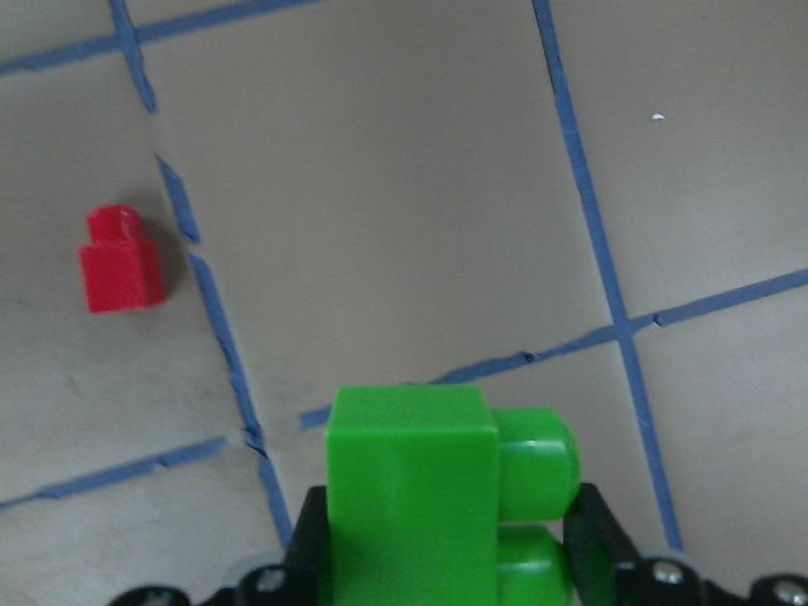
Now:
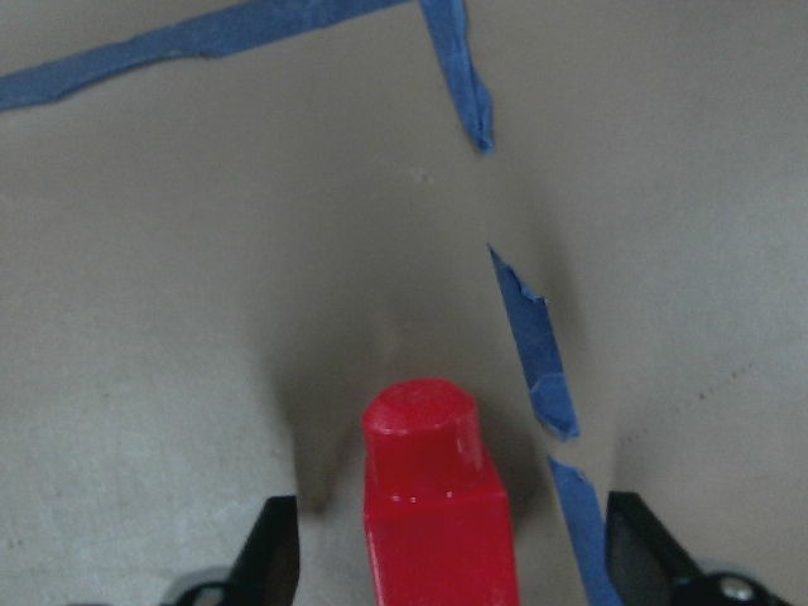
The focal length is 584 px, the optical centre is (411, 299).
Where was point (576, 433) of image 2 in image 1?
[198, 240]
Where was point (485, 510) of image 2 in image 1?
[128, 248]
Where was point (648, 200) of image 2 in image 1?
[227, 138]
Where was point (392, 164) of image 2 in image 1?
[114, 119]
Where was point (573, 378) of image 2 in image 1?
[198, 216]
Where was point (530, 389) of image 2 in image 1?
[179, 220]
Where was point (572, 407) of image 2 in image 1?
[198, 229]
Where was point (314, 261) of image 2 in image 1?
[81, 159]
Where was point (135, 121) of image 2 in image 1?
[8, 98]
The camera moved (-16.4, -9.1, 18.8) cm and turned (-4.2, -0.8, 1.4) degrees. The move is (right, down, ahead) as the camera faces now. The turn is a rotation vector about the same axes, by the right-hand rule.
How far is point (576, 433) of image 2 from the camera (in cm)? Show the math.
Same point in image 1: (198, 240)
Lens distortion: small
Without the rotation = (198, 240) rotated by (4.2, 0.8, -1.4) degrees = (203, 202)
Parallax in x = 203 - 576 = -373 px
Pixels from centre = 203 - 411 = -208 px
Depth = (focal length · move right - pixels from centre · move ahead) / parallax = (584 · (-16.4) - (-208) · 18.8) / (-373) = (-9577.6 - (-3910.4)) / (-373) = -5667.2 / (-373) = 15.2 cm
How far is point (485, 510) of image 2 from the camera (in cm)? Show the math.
Same point in image 1: (128, 248)
Lens distortion: small
Without the rotation = (128, 248) rotated by (4.2, 0.8, -1.4) degrees = (134, 212)
Parallax in x = 134 - 485 = -351 px
Pixels from centre = 134 - 411 = -277 px
Depth = (focal length · move right - pixels from centre · move ahead) / parallax = (584 · (-16.4) - (-277) · 18.8) / (-351) = (-9577.6 - (-5207.6)) / (-351) = -4370 / (-351) = 12.5 cm
